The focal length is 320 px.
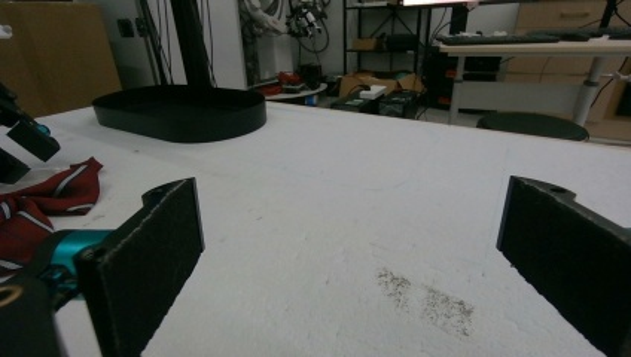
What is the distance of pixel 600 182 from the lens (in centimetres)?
26.8

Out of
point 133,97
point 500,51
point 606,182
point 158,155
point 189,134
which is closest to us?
point 606,182

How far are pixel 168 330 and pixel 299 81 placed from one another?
2.776 metres

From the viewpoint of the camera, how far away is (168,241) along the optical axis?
2.98 inches

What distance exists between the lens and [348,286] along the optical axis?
177mm

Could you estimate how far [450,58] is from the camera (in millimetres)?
2617

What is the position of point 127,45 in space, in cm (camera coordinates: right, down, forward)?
(-106.6, -75.4, 182.3)

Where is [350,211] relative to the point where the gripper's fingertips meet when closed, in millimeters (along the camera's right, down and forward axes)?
(18, 19, 130)

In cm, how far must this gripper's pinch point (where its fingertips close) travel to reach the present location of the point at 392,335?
8.0

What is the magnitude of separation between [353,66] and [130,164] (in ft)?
10.868

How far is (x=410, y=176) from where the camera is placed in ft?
0.951

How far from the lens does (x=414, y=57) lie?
2.843 metres

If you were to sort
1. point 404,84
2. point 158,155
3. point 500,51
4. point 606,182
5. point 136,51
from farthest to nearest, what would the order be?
point 404,84 → point 136,51 → point 500,51 → point 158,155 → point 606,182

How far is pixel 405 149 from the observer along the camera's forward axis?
1.137 ft

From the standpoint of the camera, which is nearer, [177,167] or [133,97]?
[177,167]

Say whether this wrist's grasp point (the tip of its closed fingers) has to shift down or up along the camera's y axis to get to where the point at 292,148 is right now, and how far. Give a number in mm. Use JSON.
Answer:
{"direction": "up", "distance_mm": 40}

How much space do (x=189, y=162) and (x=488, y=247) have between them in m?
0.281

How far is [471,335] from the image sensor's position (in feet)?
0.481

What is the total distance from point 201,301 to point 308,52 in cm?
338.1

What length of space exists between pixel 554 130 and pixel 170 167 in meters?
1.157

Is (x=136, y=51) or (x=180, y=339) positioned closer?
(x=180, y=339)

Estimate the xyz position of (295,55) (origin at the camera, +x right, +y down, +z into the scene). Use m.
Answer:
(-0.200, -1.253, 3.307)

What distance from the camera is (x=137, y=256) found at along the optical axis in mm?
64

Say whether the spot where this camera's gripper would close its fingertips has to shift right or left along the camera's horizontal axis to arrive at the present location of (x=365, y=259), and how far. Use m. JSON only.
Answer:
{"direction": "right", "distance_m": 0.021}

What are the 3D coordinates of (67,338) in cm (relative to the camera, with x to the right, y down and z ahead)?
(-11.7, 7.6, 15.2)

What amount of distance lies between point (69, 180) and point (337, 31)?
325.8 centimetres

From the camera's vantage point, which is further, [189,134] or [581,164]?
[189,134]
